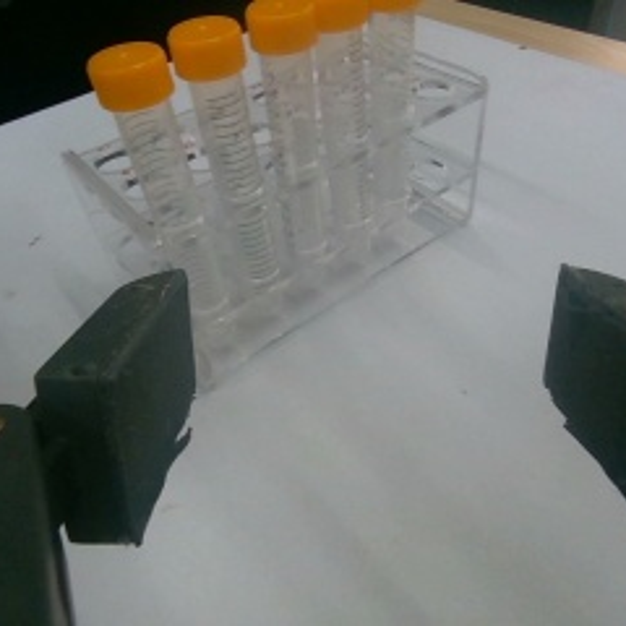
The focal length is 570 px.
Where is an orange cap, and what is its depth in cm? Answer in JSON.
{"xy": [126, 69], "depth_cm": 14.4}
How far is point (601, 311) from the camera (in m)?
0.084
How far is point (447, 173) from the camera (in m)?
0.260
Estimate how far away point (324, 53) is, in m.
0.186
